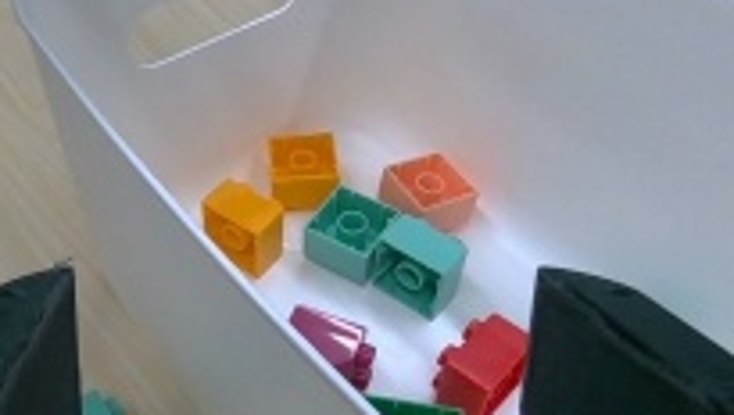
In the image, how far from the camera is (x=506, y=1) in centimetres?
32.2

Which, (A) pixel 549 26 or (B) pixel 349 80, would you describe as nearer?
(A) pixel 549 26

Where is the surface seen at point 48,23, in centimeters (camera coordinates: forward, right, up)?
(25.7, -10.9, 6.4)

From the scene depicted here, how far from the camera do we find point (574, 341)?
0.09 meters

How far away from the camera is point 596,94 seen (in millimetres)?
311

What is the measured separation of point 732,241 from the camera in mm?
289

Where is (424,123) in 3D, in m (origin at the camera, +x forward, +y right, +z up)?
(0.381, 0.025, 0.039)

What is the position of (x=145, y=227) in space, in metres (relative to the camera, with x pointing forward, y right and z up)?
(0.216, -0.064, -0.005)

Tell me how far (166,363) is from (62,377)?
0.23 meters

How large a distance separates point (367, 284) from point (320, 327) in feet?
0.19

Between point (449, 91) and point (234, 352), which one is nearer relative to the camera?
point (234, 352)

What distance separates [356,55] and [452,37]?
51 millimetres

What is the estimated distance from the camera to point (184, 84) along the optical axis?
0.33 metres

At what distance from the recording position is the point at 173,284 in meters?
0.22

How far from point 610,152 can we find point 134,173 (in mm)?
195

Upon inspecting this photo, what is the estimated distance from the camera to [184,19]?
19.13 inches

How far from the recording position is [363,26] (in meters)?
0.37

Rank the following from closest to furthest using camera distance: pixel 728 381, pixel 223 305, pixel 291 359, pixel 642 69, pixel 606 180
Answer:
pixel 728 381 → pixel 291 359 → pixel 223 305 → pixel 642 69 → pixel 606 180

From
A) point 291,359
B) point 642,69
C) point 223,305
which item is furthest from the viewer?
point 642,69

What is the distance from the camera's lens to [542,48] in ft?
1.05

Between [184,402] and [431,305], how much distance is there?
11.0 cm

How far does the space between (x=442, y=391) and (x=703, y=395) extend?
0.23 metres
